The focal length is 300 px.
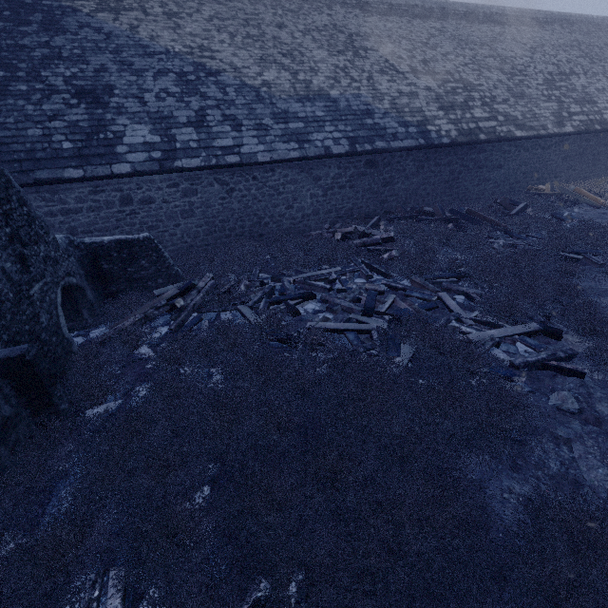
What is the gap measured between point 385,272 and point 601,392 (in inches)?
187

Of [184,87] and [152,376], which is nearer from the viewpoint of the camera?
[152,376]

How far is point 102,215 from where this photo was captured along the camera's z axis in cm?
871

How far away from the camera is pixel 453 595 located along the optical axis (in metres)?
2.54

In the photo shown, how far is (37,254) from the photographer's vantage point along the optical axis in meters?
4.94

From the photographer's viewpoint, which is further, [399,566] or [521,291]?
[521,291]

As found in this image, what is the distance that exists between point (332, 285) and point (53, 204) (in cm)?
782

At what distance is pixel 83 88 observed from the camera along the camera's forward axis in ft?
29.1

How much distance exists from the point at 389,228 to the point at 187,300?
7495 millimetres

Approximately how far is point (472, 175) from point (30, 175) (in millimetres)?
15737

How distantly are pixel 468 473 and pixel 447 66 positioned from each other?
1740 cm

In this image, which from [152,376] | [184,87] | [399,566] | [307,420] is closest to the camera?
[399,566]

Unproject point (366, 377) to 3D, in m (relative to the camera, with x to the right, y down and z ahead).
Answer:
(0.89, 1.05, 4.36)

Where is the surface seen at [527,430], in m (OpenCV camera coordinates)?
(2.84, 1.61, 3.86)

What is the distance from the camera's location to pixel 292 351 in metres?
5.15

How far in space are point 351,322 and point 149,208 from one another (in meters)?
7.08

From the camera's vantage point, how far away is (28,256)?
4.69m

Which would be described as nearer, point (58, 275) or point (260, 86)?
point (58, 275)

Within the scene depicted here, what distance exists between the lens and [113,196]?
8.62m

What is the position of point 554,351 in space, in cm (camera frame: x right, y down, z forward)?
(414, 78, 503)

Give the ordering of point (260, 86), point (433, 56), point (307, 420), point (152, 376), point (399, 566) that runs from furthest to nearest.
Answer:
point (433, 56) > point (260, 86) > point (152, 376) > point (307, 420) > point (399, 566)

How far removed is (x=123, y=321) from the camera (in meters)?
6.59

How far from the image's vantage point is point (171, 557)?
9.20ft
